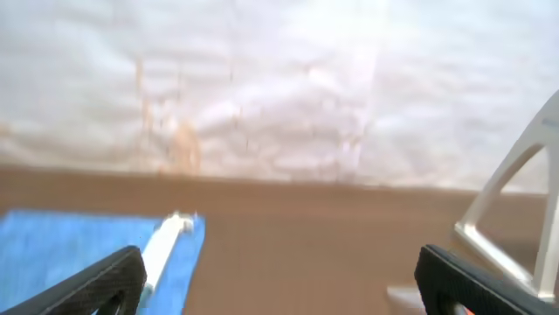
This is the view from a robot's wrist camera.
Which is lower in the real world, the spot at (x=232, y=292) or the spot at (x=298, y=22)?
the spot at (x=232, y=292)

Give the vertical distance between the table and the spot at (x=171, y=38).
28.1cm

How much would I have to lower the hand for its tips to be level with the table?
21.3cm

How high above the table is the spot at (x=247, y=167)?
2.4cm

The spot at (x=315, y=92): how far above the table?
20.2cm

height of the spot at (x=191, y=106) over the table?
15.3cm

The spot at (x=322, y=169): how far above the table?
3.0cm

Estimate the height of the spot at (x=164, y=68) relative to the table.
22.3cm

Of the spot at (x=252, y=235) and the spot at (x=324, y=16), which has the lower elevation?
the spot at (x=252, y=235)

